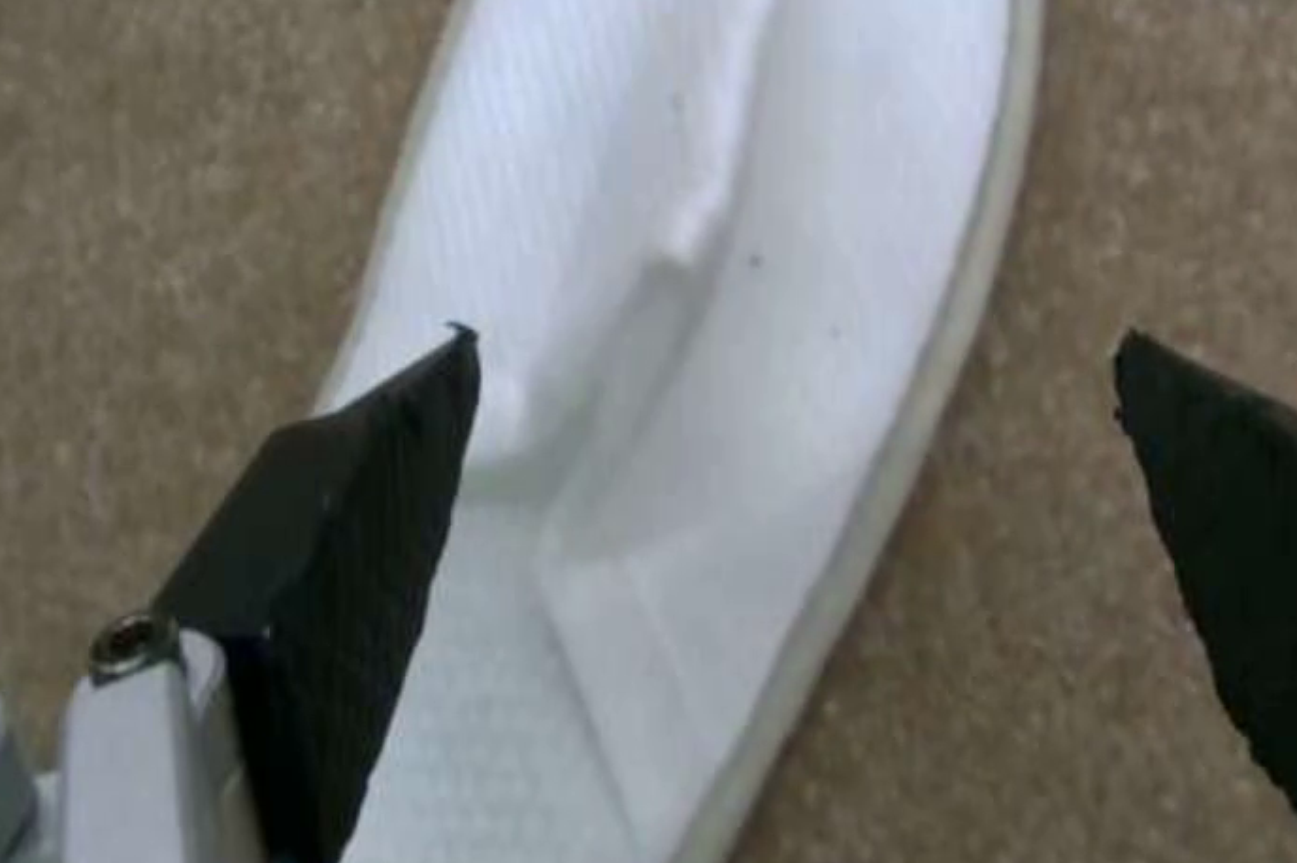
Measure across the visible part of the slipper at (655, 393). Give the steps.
Actual span ≈ 10.6 cm
Edges: (361, 297), (912, 477)
Span in the image = sqrt((912 - 361)^2 + (477 - 297)^2) = 580 px
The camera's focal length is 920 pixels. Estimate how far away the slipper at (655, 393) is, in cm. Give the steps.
Distance = focal length * actual span / span in the image = 920 * 10.6 / 580 = 16.8 cm
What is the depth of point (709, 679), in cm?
14.7
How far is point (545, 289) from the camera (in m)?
0.155
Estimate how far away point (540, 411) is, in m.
0.147
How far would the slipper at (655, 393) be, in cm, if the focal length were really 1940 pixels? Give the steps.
Distance = focal length * actual span / span in the image = 1940 * 10.6 / 580 = 35.5 cm
